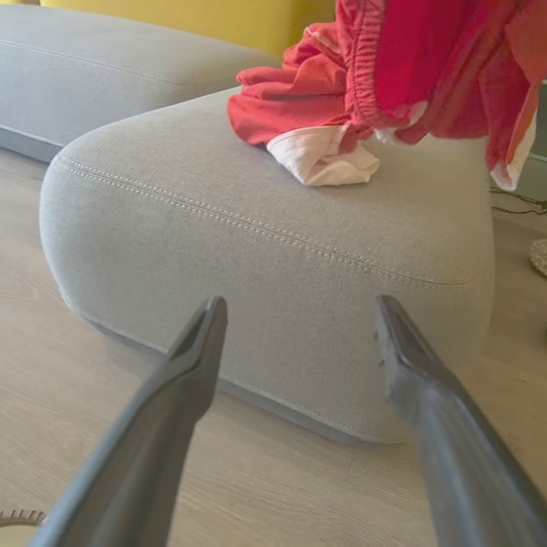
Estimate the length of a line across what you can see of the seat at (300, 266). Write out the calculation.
True size ≈ 54.0 cm
Opposite edges: (40, 211), (491, 307)
Size in the image = √((491 − 40)² + (307 − 211)²) = 461 px
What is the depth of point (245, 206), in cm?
38.7
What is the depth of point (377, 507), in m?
0.50
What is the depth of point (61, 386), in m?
0.56
